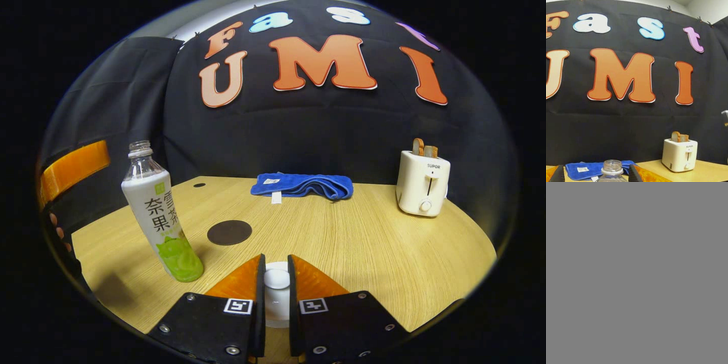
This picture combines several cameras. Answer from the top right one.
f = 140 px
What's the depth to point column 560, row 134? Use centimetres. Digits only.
52.3
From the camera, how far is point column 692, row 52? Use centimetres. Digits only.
96.4
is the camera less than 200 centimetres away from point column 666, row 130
yes
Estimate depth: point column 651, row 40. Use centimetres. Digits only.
84.2
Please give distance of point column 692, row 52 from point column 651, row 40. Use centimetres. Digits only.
34.8
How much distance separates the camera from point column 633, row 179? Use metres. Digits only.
0.114
